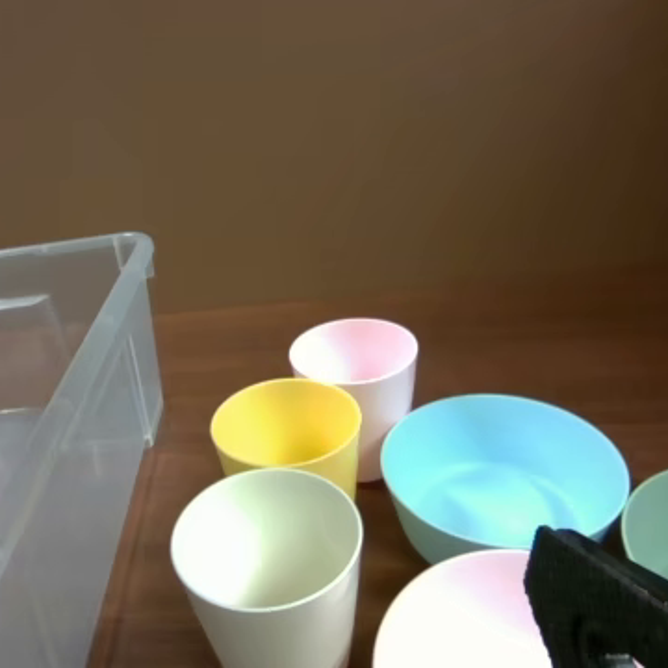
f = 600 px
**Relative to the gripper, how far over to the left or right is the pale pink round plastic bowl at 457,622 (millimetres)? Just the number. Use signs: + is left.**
-86

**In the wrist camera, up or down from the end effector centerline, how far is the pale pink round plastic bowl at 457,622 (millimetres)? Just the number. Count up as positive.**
-150

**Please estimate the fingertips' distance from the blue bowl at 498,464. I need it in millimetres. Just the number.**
309

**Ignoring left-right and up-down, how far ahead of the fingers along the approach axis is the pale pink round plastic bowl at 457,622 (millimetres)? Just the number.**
111

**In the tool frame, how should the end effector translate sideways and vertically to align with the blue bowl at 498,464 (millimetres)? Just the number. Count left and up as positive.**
-145, -153

